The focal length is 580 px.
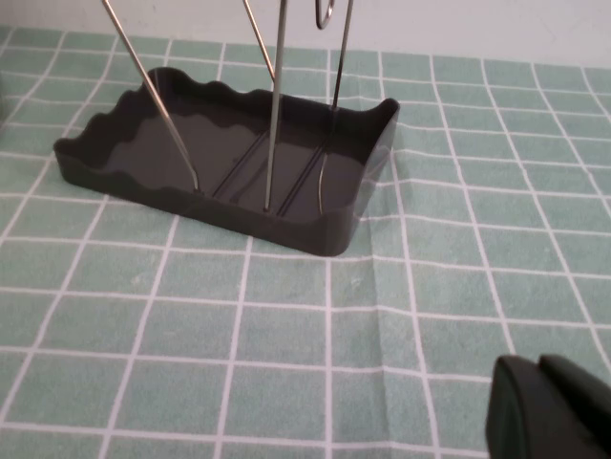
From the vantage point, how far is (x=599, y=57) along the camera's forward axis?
564 millimetres

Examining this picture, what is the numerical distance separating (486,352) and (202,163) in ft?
0.75

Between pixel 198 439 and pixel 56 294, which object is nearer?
pixel 198 439

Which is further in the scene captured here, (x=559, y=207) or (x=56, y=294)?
(x=559, y=207)

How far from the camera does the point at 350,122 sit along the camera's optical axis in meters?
0.45

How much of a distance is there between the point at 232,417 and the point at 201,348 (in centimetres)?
4.2

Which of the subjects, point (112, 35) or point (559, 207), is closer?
point (559, 207)

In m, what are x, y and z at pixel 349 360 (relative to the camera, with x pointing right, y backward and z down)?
(0.024, -0.295, 0.060)

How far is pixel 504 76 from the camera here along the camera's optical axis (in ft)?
1.78

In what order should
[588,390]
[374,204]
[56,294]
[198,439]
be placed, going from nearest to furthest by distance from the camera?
1. [588,390]
2. [198,439]
3. [56,294]
4. [374,204]

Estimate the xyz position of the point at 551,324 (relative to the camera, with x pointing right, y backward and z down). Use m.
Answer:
(0.137, -0.323, 0.046)

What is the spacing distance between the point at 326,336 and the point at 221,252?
0.09m

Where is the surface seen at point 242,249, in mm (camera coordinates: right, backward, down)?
(-37, -349, 4)

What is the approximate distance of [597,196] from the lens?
1.362 ft

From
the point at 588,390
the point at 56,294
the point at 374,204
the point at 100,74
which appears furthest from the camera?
the point at 100,74

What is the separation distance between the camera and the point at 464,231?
37.6cm

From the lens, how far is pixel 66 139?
39.0 cm

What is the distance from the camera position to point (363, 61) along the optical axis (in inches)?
21.47

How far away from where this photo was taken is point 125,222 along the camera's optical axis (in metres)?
0.36

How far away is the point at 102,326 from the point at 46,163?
0.514ft

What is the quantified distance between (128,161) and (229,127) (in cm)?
8.5

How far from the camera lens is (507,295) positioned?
337 millimetres

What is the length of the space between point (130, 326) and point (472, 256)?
205mm
